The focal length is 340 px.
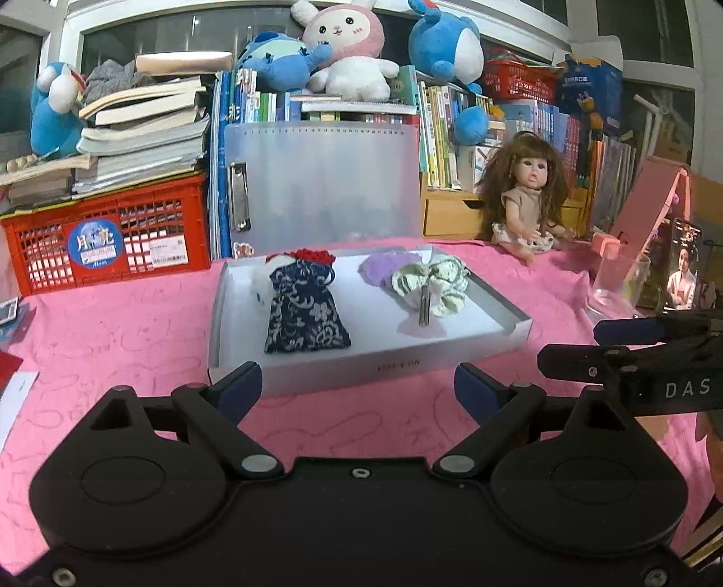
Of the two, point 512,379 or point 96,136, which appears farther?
point 96,136

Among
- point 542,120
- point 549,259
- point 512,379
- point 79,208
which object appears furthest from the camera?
point 542,120

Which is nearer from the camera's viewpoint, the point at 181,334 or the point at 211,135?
the point at 181,334

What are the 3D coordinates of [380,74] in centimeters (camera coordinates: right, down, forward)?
(3.8, -39.0, 53.8)

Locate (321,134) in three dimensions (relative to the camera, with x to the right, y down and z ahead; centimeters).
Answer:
(-6.0, -22.9, 47.8)

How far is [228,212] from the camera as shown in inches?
17.59

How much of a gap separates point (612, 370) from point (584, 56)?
1013mm

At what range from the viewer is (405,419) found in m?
0.237

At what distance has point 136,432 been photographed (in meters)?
0.059

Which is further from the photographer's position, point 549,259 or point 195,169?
point 549,259

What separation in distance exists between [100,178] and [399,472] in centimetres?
51.2

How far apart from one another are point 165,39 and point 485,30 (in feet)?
2.600

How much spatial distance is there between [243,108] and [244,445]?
0.486 m

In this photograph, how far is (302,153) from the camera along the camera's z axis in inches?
18.81

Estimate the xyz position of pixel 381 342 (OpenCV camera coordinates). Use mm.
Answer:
(21, 57, 324)

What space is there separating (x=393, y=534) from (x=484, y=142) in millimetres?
709

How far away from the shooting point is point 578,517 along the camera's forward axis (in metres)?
0.037

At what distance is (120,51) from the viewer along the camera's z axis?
48.5cm

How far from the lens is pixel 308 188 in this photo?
0.499 meters

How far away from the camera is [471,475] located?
5.5cm

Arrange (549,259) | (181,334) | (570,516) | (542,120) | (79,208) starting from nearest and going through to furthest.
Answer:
(570,516), (181,334), (79,208), (549,259), (542,120)

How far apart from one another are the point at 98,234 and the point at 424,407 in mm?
500

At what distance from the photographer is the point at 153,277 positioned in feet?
1.449
